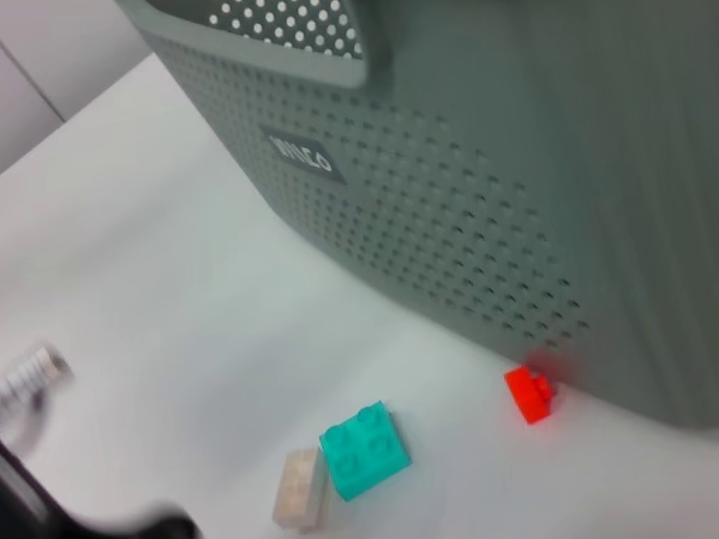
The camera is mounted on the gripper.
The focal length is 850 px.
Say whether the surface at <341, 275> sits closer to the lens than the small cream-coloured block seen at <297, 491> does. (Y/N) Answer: N
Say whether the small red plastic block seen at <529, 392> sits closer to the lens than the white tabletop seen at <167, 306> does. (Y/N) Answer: Y
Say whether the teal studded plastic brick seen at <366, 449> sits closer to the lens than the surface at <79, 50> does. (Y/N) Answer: Y
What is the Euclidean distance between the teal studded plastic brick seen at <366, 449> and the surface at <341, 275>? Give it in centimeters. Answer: About 12.4 cm
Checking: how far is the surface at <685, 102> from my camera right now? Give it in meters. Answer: About 0.189 m
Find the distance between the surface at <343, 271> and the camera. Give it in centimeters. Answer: About 45.3 cm
